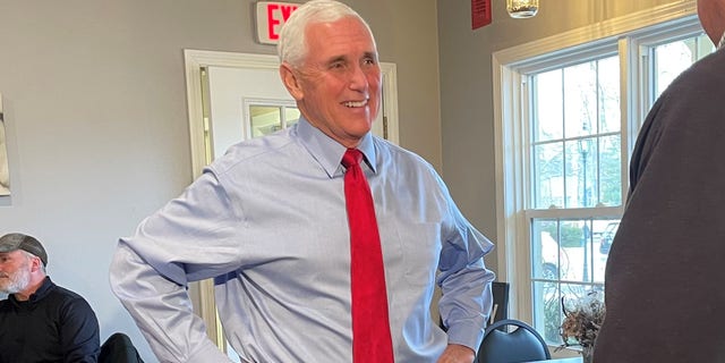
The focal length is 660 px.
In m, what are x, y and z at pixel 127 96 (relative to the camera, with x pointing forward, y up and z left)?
(3.01, 0.39, 1.08)

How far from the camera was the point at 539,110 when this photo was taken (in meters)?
3.33

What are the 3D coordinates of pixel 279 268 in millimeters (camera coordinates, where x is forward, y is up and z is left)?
(1160, -153, 147)

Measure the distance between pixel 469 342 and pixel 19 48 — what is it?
7.77 feet

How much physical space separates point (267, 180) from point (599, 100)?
2.21m

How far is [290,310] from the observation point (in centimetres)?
117

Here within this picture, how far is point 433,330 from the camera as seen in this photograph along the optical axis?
4.43ft

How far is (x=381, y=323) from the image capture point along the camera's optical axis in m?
1.18

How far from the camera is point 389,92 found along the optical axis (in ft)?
12.0

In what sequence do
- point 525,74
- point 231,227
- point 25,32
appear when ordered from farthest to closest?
point 525,74
point 25,32
point 231,227

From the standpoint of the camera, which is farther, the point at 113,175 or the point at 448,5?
the point at 448,5

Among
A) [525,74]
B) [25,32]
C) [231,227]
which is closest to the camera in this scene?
[231,227]

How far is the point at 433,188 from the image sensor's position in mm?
1372

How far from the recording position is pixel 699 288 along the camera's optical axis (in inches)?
23.9

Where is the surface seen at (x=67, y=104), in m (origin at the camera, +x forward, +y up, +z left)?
(2.88, 0.34, 1.30)

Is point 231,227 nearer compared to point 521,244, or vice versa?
point 231,227

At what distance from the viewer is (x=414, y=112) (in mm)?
3748

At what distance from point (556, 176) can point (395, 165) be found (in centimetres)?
209

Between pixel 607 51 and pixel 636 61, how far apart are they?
6.3 inches

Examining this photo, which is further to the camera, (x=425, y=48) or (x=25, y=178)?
(x=425, y=48)

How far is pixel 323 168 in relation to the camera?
4.03 feet

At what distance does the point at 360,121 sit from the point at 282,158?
0.53 feet

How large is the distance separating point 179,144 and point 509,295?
5.87 ft
